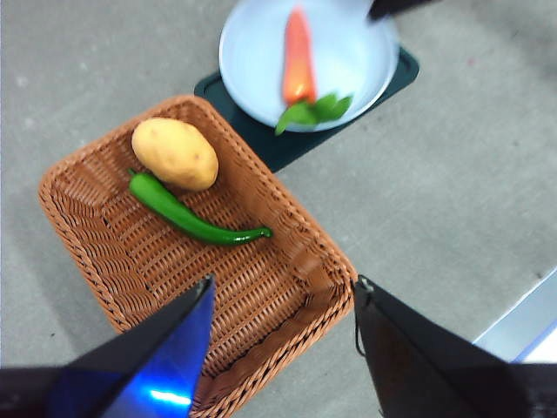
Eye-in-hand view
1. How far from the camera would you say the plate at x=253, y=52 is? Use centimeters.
53.3
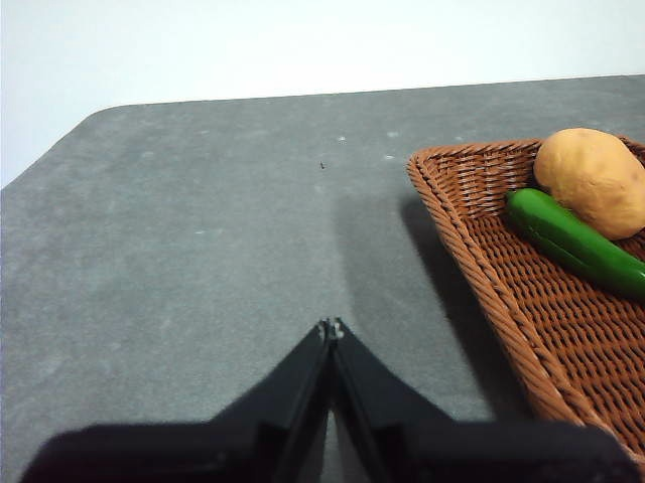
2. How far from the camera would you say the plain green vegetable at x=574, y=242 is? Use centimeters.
30.5
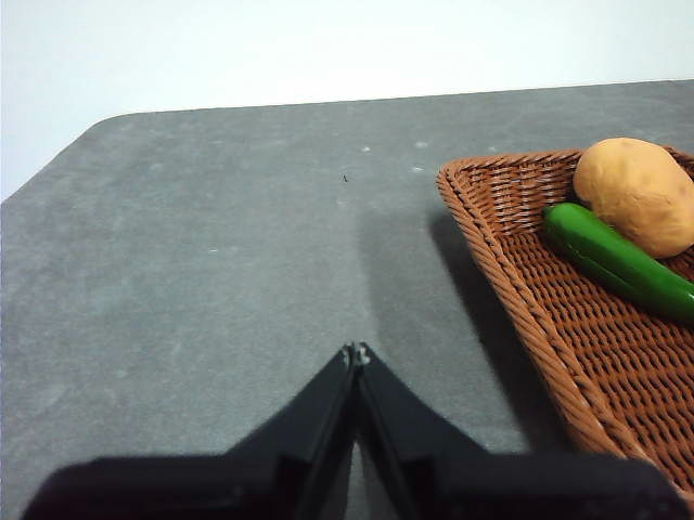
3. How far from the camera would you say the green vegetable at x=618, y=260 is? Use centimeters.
30.4
